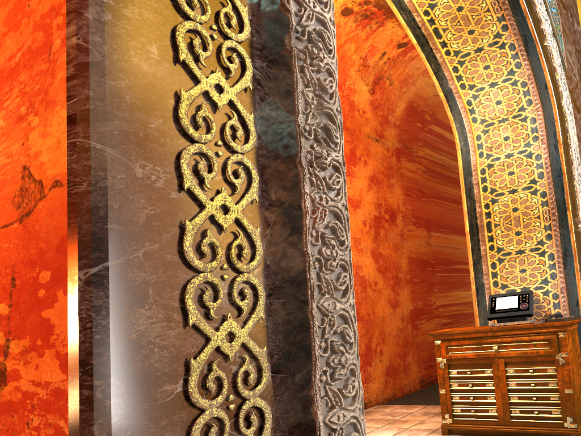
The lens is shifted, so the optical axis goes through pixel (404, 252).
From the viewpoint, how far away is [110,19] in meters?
1.13

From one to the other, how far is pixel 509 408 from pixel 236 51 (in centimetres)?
403

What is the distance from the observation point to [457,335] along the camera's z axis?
487cm

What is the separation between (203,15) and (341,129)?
1.71ft

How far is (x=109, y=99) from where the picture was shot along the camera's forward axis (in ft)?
3.62

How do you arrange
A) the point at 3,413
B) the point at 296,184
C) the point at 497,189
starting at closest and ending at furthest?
the point at 3,413, the point at 296,184, the point at 497,189

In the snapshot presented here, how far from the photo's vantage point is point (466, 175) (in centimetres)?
539

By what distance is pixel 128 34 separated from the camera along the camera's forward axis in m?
1.16

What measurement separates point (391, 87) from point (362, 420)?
23.2 ft

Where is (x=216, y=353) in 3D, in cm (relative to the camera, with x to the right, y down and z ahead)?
(-49, 26, 124)

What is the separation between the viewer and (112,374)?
3.37 ft

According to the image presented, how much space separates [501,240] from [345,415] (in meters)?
3.90

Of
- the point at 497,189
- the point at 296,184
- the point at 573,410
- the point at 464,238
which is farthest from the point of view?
the point at 464,238

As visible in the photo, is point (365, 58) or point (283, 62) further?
point (365, 58)

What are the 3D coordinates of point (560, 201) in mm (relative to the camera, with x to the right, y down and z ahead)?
(1522, -511, 4809)

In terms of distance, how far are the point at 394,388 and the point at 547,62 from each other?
16.1ft

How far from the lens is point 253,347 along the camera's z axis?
1.33m

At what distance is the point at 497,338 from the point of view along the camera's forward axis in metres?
4.64

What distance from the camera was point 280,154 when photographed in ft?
5.02

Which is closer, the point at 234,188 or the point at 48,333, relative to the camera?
the point at 48,333

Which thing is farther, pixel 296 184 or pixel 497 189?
pixel 497 189

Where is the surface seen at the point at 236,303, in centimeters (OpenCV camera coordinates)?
(-46, 14, 130)

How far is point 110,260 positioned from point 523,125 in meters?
4.60
